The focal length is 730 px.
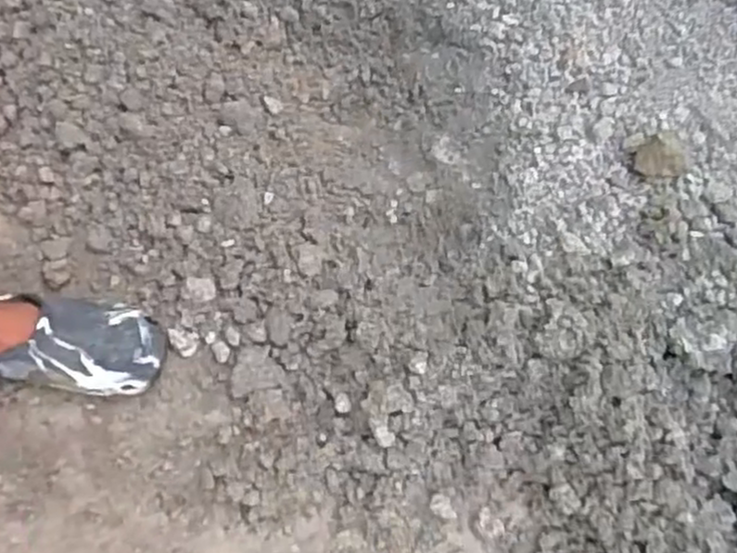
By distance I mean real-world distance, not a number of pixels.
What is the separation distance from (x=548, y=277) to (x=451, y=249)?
0.371ft

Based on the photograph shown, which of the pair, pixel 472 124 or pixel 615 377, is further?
pixel 472 124

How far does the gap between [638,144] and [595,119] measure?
0.187 feet

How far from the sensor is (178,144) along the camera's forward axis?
87.0cm

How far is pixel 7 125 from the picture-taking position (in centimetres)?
90.0

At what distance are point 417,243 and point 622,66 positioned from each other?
330mm

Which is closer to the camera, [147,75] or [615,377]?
[615,377]

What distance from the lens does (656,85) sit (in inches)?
34.91

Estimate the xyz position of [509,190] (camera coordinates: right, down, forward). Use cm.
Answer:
(15.8, -9.6, 82.2)

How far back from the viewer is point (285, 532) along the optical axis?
81.8cm

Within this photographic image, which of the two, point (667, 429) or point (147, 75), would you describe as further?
point (147, 75)

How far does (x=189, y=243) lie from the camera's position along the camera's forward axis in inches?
34.63

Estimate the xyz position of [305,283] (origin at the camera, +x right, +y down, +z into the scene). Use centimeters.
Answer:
(-7.3, 0.8, 84.6)

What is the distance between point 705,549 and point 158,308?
25.59 inches

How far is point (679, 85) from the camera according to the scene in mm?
890

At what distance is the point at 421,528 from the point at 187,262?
412mm

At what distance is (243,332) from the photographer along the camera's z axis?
0.864m

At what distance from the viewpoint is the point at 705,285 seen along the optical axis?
0.778 meters

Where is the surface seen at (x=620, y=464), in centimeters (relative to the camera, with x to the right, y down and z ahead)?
(26.1, 19.4, 75.8)

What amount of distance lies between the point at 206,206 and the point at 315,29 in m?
0.270

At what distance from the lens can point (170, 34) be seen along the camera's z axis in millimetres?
888
